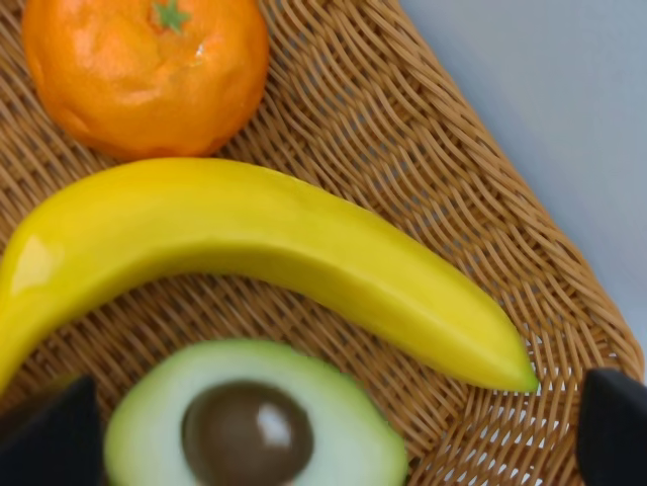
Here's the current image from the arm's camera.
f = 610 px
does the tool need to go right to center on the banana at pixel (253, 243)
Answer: No.
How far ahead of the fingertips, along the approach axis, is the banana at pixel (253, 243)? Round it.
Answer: About 7 cm.
